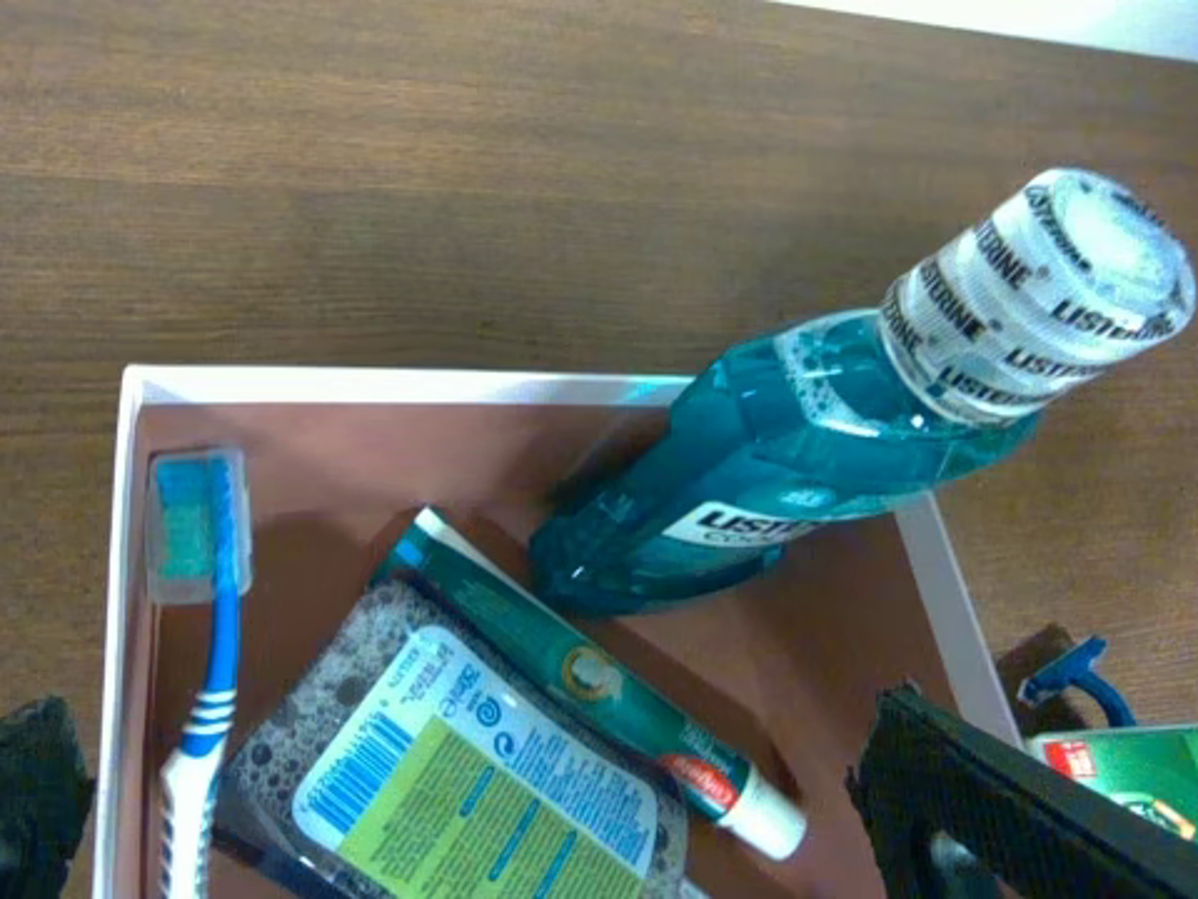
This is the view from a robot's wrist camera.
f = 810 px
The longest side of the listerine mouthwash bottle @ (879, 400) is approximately 0.178 metres.
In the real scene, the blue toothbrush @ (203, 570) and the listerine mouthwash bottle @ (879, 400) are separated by 0.135 metres, point to point.
